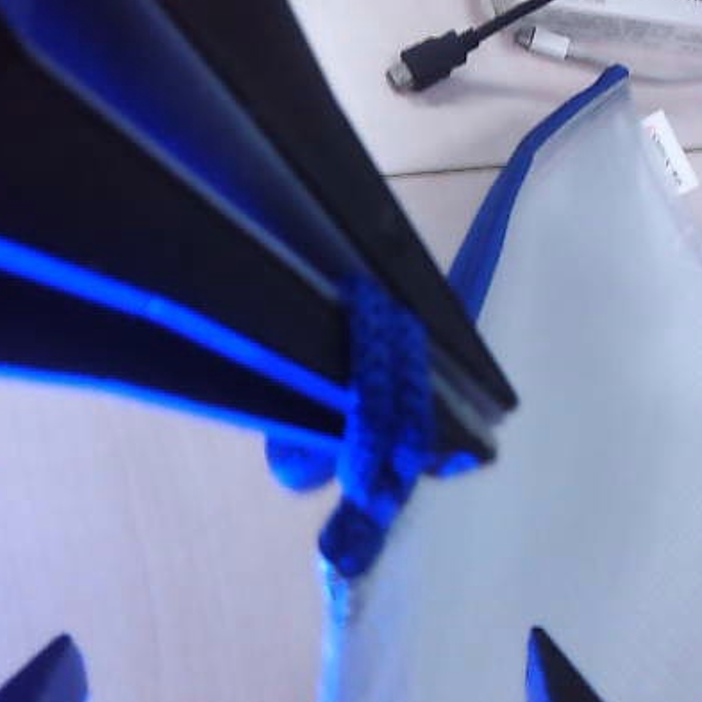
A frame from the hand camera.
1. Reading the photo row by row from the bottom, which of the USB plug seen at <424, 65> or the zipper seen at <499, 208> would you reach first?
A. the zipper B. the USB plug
A.
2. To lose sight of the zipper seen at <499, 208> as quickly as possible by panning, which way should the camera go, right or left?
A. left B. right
A.
